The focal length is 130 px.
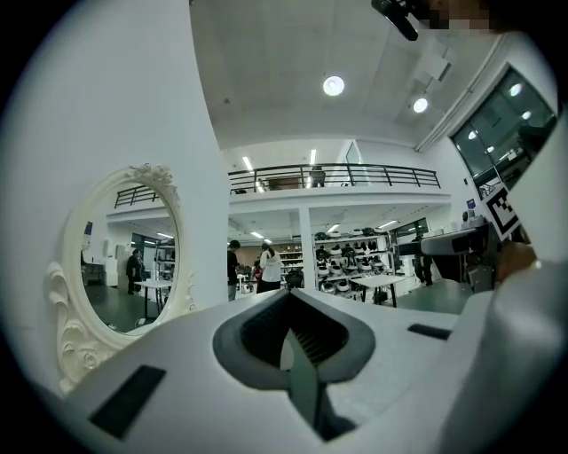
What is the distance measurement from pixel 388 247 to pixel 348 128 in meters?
3.901

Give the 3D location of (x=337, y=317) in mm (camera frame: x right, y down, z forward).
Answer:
(28, 51, 61)

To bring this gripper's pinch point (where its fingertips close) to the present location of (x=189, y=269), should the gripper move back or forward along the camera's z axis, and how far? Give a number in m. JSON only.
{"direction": "forward", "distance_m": 0.480}

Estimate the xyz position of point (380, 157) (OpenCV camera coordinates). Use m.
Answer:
(3.172, -2.265, 3.678)

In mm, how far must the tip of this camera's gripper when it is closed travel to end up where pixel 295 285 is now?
3996

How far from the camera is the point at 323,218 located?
413.5 centimetres

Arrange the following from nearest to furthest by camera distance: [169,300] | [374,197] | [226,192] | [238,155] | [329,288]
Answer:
1. [169,300]
2. [226,192]
3. [329,288]
4. [374,197]
5. [238,155]

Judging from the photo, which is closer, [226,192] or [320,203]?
[226,192]

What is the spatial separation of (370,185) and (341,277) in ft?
8.440

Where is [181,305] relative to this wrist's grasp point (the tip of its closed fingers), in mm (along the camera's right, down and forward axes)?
(-495, 326, 361)

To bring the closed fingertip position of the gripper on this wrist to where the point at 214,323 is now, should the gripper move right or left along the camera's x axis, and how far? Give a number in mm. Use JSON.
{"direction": "left", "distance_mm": 45}

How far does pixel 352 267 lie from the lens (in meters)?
2.734

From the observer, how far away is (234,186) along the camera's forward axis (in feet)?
11.795

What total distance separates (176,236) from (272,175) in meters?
3.331

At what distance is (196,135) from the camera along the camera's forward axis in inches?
25.62

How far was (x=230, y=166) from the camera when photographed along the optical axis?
5.005 m

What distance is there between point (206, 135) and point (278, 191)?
245.3cm

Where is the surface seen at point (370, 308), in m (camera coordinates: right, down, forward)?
(0.051, 0.051, 0.065)

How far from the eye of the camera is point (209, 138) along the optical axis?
2.696 ft

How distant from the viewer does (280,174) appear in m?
3.575

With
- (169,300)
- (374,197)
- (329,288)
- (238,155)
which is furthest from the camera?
(238,155)

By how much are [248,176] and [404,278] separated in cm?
414.3

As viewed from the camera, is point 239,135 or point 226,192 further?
point 239,135

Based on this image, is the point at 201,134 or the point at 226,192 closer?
the point at 201,134

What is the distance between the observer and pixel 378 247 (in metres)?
3.164

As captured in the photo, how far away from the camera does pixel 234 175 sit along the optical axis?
3653 millimetres

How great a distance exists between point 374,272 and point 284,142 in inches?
186.12
